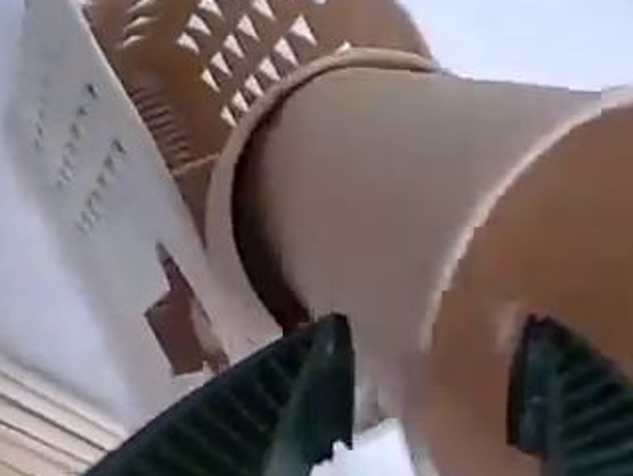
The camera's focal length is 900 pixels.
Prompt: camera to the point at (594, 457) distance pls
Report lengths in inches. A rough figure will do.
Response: Estimated at 4 inches.

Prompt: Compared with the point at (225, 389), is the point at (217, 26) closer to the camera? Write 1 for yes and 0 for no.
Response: 0

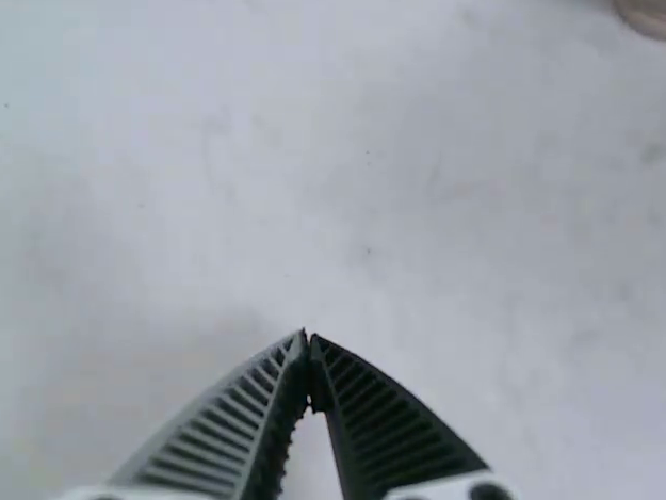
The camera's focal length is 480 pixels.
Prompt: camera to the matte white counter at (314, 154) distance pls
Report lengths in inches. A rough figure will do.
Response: Estimated at 7 inches.

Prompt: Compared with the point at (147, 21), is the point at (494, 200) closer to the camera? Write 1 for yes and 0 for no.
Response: 1

